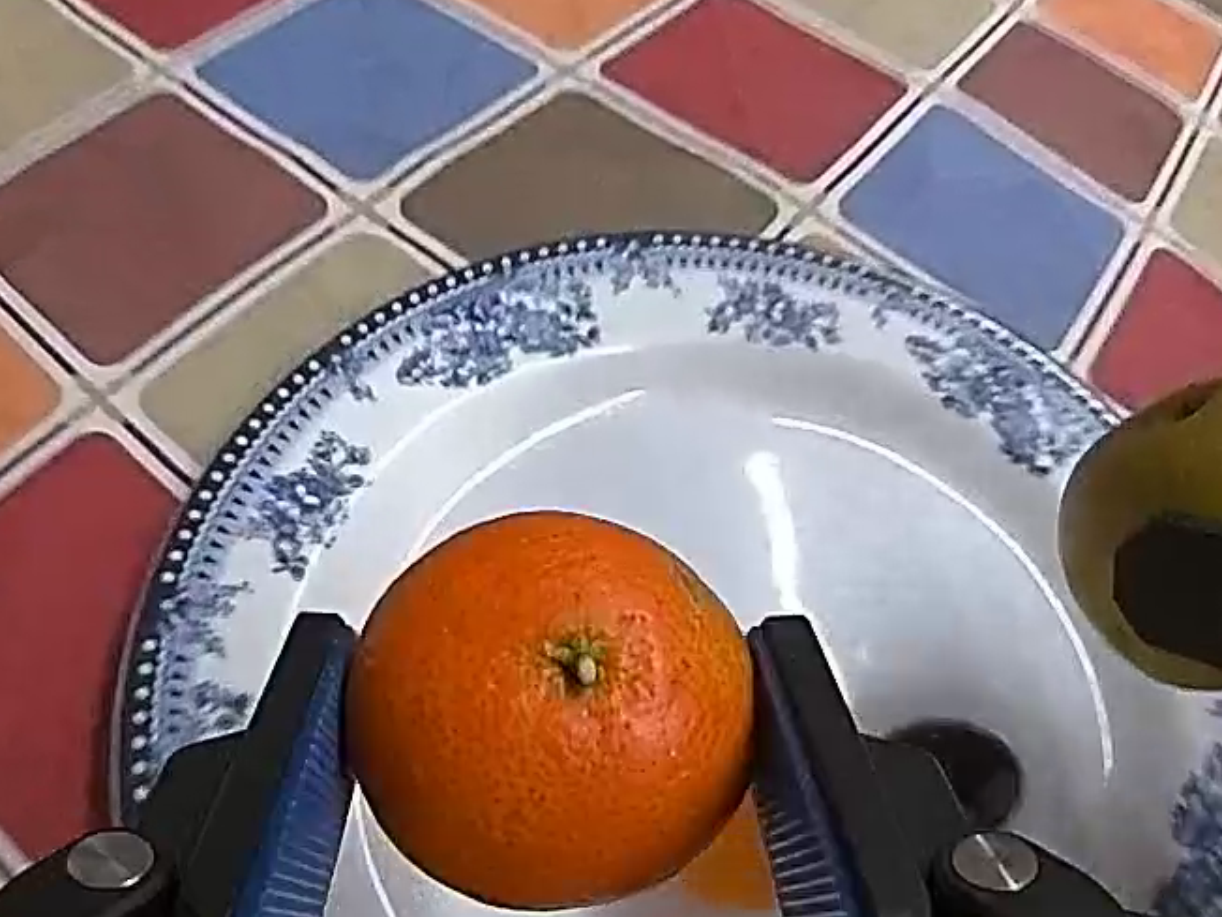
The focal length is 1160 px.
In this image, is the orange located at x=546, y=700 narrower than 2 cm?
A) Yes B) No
B
